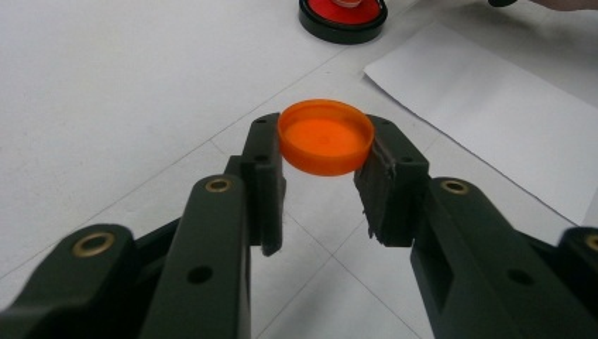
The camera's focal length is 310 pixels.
The shallow orange cap is how far from the camera (centimeters)? Use a full sentence.
From where the picture was taken, the shallow orange cap is about 10.9cm away.

The paper is how far from the camera (centimeters)? Use a full sentence.
From where the picture was taken, the paper is about 19.6cm away.

1cm wide hole, the shallow orange cap pass or not
Yes or no?
No.

